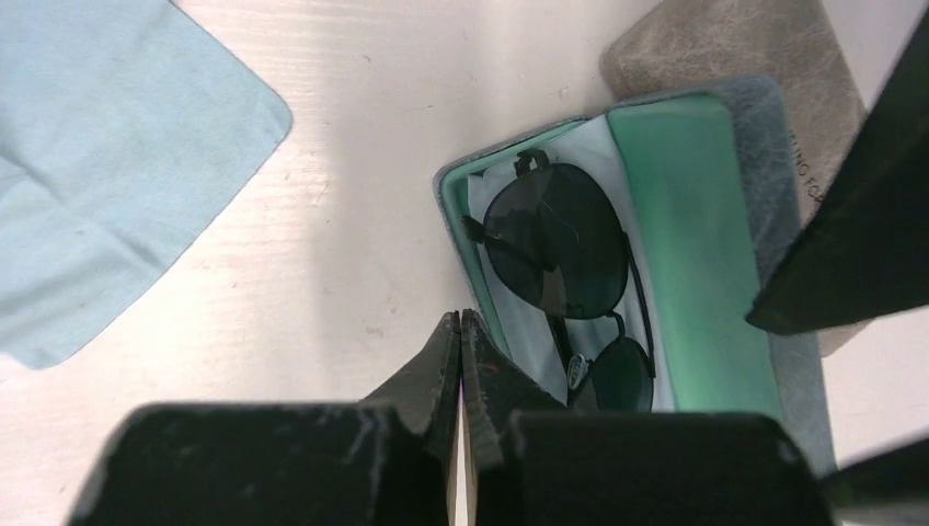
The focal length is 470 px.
For the light blue cloth at (144, 123), what's the left/right correction for the gripper?
Options: 0.10m to the right | 0.10m to the left
0.10m to the left
With 0.03m more along my pointing direction, would I still be short of the light blue cloth at (144, 123)?
Options: No | Yes
Yes
